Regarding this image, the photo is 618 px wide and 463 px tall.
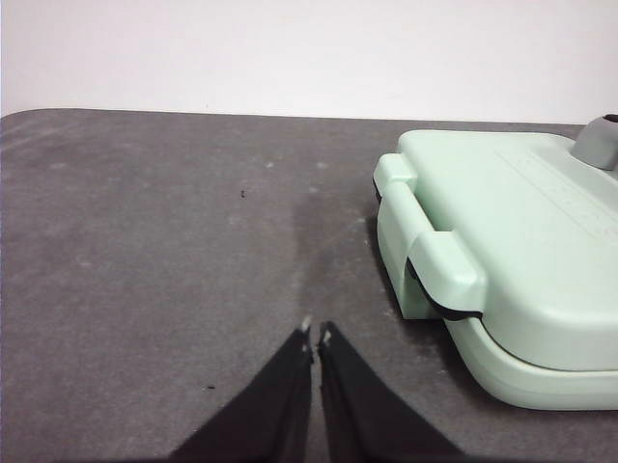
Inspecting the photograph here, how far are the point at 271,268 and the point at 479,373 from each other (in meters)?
0.179

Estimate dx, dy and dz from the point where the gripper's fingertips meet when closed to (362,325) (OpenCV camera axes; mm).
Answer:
(31, 36, 181)

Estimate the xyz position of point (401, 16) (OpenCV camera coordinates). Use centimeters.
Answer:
(12.6, -31.9, 65.3)

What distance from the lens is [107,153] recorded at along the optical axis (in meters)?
0.536

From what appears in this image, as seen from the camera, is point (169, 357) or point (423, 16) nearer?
point (169, 357)

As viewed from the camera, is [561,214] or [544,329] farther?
[561,214]

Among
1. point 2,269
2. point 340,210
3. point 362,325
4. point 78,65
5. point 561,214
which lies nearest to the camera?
point 561,214

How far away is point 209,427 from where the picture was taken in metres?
0.074

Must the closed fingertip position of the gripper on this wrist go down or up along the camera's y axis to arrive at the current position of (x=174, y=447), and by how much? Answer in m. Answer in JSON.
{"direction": "down", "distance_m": 0.079}

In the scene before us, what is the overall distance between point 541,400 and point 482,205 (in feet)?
0.379

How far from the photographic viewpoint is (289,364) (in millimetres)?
95

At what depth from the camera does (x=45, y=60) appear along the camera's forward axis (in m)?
0.638

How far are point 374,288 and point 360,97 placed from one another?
450 mm

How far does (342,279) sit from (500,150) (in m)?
0.166

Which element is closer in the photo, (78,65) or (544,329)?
(544,329)

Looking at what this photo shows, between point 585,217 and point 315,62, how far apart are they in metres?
0.506

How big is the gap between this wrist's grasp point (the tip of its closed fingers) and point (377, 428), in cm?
5.2

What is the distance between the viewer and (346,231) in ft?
1.347

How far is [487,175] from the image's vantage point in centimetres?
31.6

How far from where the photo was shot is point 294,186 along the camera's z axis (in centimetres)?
48.7

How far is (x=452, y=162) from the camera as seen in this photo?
1.096 feet

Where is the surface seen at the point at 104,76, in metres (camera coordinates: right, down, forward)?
(-0.315, -0.232, 0.656)

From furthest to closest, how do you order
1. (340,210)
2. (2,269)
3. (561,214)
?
(340,210), (2,269), (561,214)

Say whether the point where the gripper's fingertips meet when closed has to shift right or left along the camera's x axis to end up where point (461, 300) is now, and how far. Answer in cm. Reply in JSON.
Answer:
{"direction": "right", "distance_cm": 7.4}

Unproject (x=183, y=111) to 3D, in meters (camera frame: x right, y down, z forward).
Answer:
(-0.208, -0.190, 0.691)

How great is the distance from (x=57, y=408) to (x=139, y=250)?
0.496 ft

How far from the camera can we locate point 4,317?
292 millimetres
